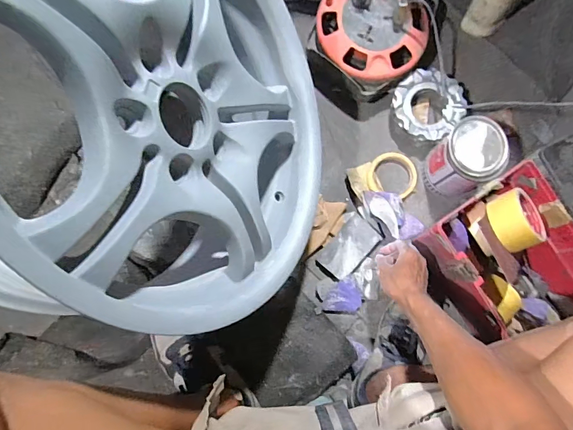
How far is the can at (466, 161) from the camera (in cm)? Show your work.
Edges: (425, 160), (509, 160)
True size ≈ 14.9 cm
Size in pixels = 509 - 425 = 84 px
Focal length ≈ 380 px
Depth = focal length * true size / size in pixels = 380 * 14.9 / 84 = 67.4 cm
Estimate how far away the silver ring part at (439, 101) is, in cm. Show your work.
Edges: (390, 105), (467, 105)
True size ≈ 14.4 cm
Size in pixels = 467 - 390 = 77 px
Depth = focal length * true size / size in pixels = 380 * 14.4 / 77 = 71.1 cm
